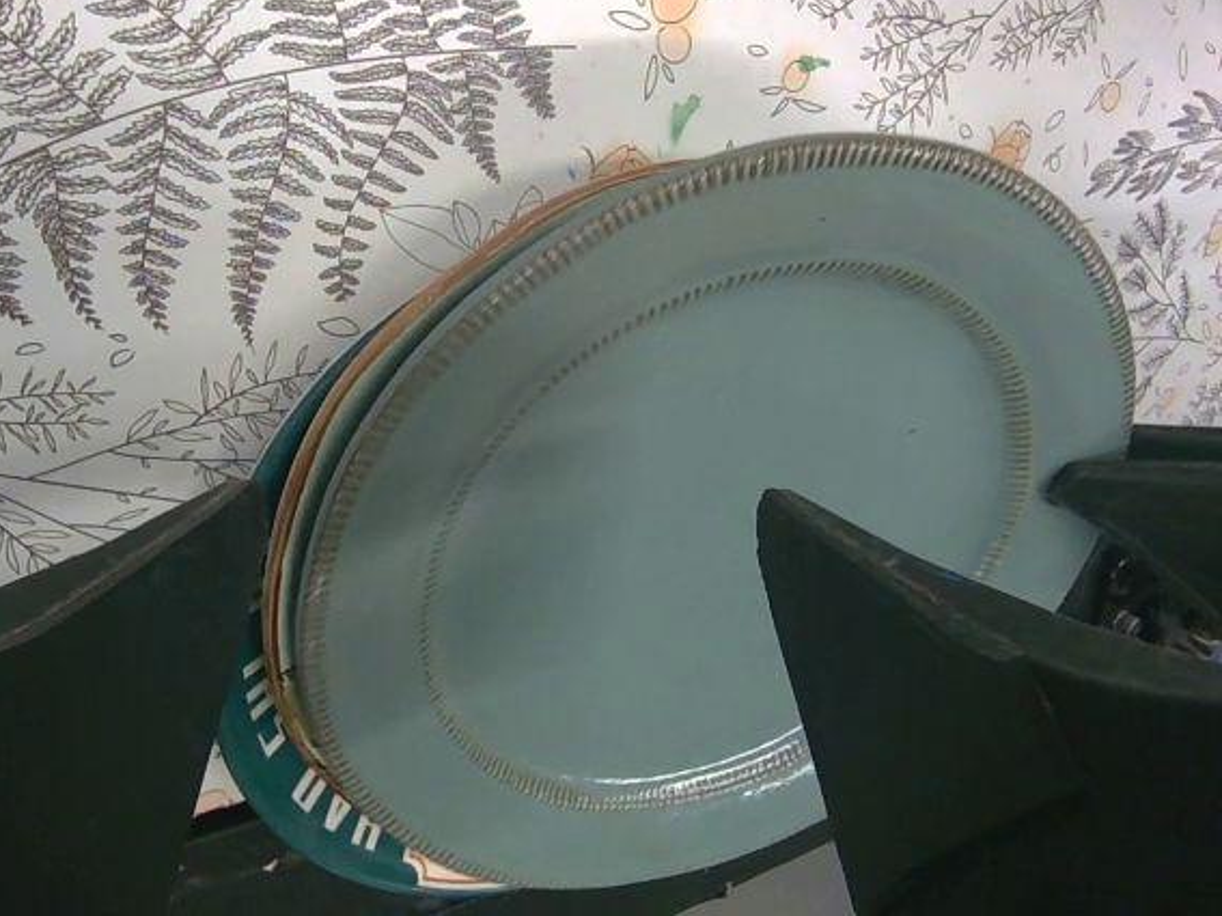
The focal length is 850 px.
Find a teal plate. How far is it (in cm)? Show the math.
Pixel: (869, 324)
Edges: (366, 810), (1045, 192)
Apparent size = sqrt((1045 - 366)^2 + (810 - 192)^2) = 918 px
Real size ≈ 20.7 cm
Distance = focal length * real size / apparent size = 850 * 20.7 / 918 = 19.2 cm
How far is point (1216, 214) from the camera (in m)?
0.320
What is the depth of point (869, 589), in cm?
10.2
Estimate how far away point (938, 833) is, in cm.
8.6
